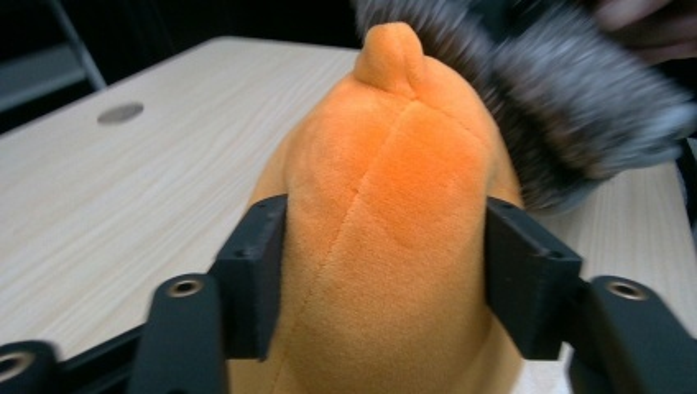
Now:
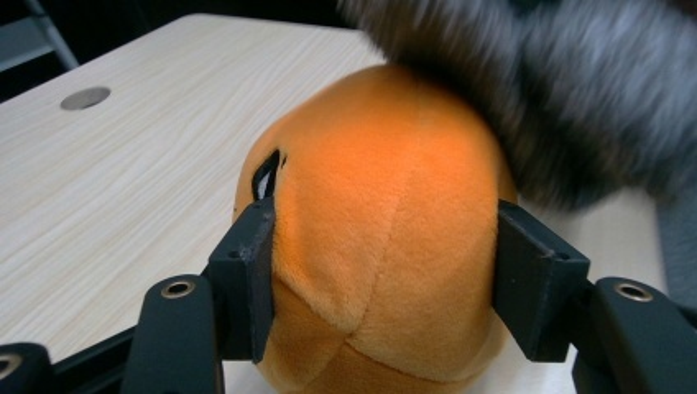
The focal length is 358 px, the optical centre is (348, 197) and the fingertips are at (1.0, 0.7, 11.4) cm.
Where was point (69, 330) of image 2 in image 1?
[102, 330]
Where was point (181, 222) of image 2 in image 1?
[212, 227]
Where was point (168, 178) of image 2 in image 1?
[199, 186]
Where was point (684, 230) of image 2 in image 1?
out of view
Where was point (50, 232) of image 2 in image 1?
[86, 235]
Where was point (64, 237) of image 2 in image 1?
[100, 239]
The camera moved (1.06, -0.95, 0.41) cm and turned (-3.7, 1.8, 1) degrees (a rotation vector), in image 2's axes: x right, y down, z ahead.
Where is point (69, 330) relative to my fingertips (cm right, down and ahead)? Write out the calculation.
Match in image 1: (102, 330)
Lens distortion: small
Without the rotation = (102, 330) rotated by (3.7, -1.8, -1) degrees = (93, 311)
Disparity in x = 93 - 69 = 24 px
Pixels from centre = 93 - 348 = -255 px
Depth = (focal length × move right - pixels from centre × move ahead) / disparity = (358 × 1.06 - (-255) × 0.41) / 24 = (379.48 - (-104.55)) / 24 = 484.03 / 24 = 20.2 cm
Right of the camera ≈ -15.9 cm
Down from the camera ≈ 7.6 cm
From the fingertips = (right, down, depth) - fingertips = (-15.9, 7.6, 20.2) - (1.0, 0.7, 11.4) = (-16.9, 6.9, 8.8) cm
Between the fingers? no
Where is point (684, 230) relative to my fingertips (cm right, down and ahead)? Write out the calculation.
Match in image 1: out of view, so can't triangulate
Depth ≈ 21.7 cm
Right of the camera ≈ 20.6 cm
Down from the camera ≈ 2.0 cm
From the fingertips = (right, down, depth) - fingertips = (20.6, 2.0, 21.7) - (1.0, 0.7, 11.4) = (19.6, 1.3, 10.3) cm
Between the fingers? no
